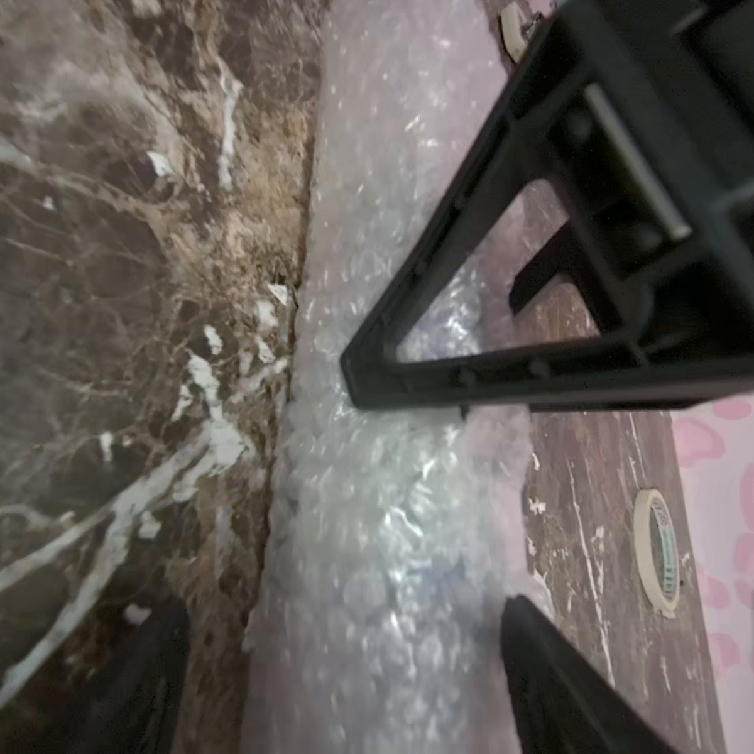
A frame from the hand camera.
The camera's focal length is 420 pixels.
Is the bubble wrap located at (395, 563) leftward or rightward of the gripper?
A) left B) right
B
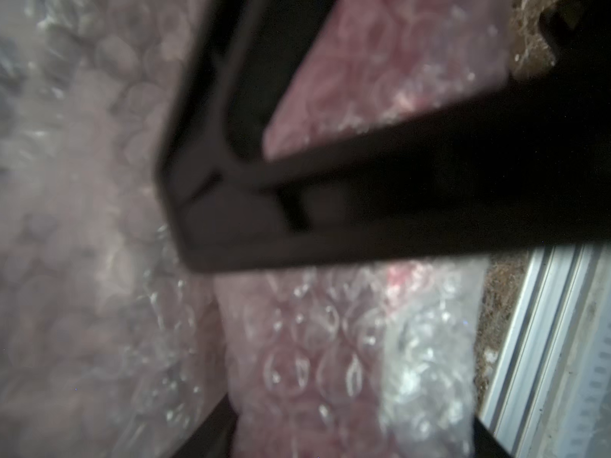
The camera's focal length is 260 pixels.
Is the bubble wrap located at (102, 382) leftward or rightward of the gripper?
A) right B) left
B
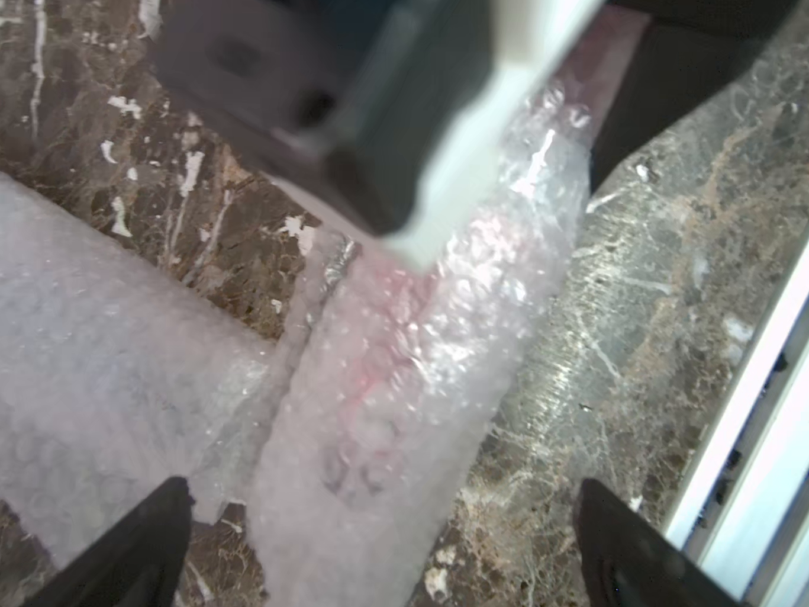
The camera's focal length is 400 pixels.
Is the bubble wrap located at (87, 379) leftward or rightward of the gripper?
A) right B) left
B
